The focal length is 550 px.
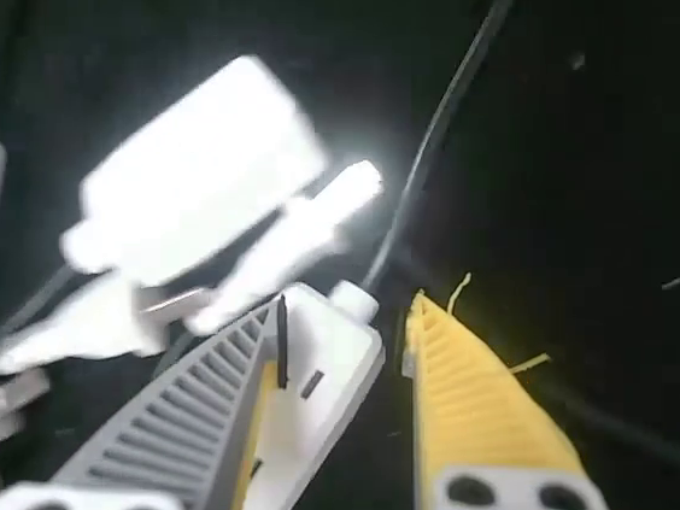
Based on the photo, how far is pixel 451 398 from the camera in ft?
0.321

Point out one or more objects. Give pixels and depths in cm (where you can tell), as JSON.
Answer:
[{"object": "larger white block", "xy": [197, 188]}, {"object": "white plug", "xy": [293, 230], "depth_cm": 13.9}, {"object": "small white slotted socket", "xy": [311, 399], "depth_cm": 13.2}]

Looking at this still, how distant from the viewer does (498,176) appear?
14.2 cm

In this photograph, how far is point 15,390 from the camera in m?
0.136

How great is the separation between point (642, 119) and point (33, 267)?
0.523 feet

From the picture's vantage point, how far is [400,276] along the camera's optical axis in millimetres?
142

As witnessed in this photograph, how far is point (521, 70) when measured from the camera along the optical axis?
141 mm

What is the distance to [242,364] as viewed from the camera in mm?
108

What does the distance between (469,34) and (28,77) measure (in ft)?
0.362

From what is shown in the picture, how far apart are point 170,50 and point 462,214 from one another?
0.275 ft

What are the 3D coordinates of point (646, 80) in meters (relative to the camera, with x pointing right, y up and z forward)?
(0.080, 0.046, 0.144)

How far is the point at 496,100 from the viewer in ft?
0.462

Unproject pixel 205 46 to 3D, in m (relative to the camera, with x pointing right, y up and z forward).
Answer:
(-0.033, 0.052, 0.135)

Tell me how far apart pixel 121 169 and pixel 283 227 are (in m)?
0.042

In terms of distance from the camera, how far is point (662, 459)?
148mm
